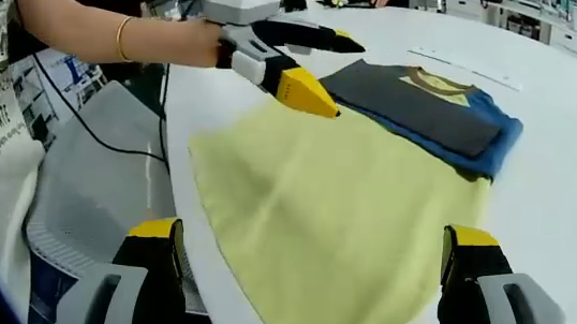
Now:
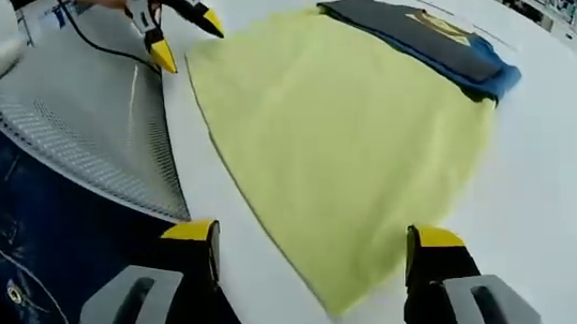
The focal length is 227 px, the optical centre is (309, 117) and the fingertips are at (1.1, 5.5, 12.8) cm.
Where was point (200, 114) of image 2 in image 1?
[205, 217]
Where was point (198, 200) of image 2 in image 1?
[211, 297]
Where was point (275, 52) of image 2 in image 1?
[270, 147]
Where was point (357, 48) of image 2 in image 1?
[350, 135]
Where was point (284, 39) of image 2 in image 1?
[279, 130]
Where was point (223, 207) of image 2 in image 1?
[231, 306]
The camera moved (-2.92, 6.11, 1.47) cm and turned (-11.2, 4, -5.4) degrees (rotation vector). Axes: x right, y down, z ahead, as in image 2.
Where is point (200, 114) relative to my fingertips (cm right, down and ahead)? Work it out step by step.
Same point in image 1: (205, 217)
Lens distortion: too large to triangulate
Estimated depth ≈ 21.6 cm
Right of the camera ≈ -11.3 cm
Down from the camera ≈ -0.4 cm
From the fingertips = (right, down, depth) - fingertips = (-11.3, -0.4, 21.6) - (1.1, 5.5, 12.8) = (-12.4, -5.9, 8.8) cm
Between the fingers? no
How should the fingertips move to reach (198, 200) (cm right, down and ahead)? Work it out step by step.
Same point in image 1: (211, 297)
Lens distortion: too large to triangulate
Estimated depth ≈ 15.1 cm
Right of the camera ≈ -8.4 cm
Down from the camera ≈ 6.3 cm
From the fingertips = (right, down, depth) - fingertips = (-8.4, 6.3, 15.1) - (1.1, 5.5, 12.8) = (-9.5, 0.8, 2.3) cm
Between the fingers? no
